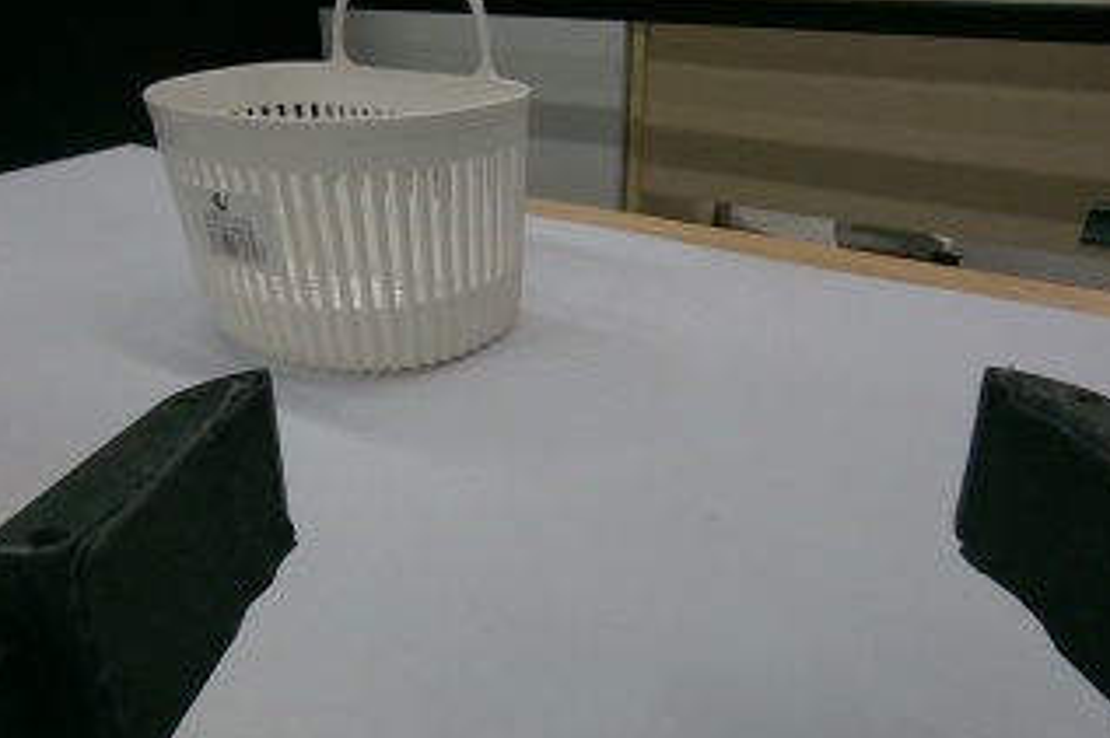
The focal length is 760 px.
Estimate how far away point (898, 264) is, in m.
0.47
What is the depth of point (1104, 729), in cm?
16.3
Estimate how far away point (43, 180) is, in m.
0.56
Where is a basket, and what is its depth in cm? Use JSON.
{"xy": [348, 166], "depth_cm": 25.6}
